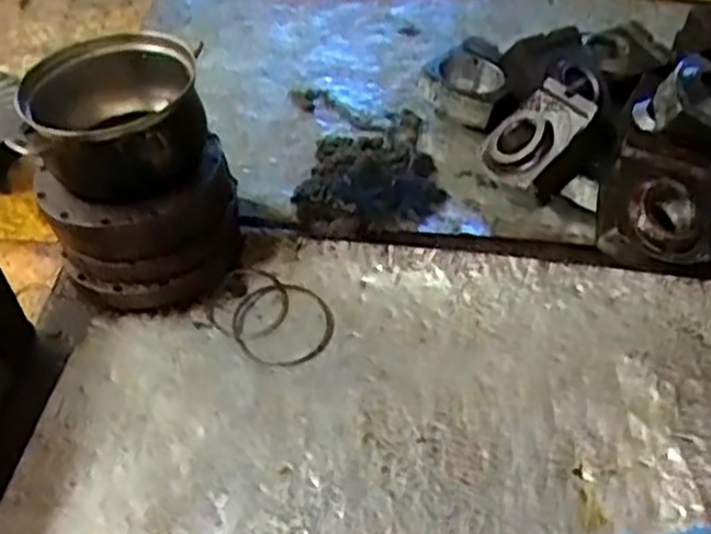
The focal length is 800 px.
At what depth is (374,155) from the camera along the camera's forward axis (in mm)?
1209

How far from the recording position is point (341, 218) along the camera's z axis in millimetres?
1150

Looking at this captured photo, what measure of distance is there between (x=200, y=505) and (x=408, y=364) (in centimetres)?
30.0

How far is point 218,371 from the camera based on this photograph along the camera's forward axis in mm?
1021

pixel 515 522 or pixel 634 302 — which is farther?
pixel 634 302

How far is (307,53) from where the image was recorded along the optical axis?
1560 mm

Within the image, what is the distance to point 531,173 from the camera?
111.3cm

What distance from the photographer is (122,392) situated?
3.274 feet

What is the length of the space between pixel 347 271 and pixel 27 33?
111.5 cm

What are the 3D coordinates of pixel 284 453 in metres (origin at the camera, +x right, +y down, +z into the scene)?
(-0.084, 0.220, 0.948)

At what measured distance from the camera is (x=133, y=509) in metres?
0.896

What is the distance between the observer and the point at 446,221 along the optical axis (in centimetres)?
115.3

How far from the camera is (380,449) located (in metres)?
0.944

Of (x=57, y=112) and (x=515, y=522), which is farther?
(x=57, y=112)

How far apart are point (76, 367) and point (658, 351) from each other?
0.732 meters

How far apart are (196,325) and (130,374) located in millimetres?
109

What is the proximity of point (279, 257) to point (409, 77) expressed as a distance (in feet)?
1.551

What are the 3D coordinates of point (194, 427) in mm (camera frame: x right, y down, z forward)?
(-194, 194, 967)

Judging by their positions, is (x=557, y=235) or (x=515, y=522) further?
(x=557, y=235)

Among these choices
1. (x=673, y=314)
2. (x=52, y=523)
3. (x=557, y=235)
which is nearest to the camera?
(x=52, y=523)

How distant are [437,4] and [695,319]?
2.870 ft

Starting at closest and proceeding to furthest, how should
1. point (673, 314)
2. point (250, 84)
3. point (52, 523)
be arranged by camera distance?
point (52, 523), point (673, 314), point (250, 84)

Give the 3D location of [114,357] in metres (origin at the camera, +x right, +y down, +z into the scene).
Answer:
(-0.310, 0.116, 1.032)
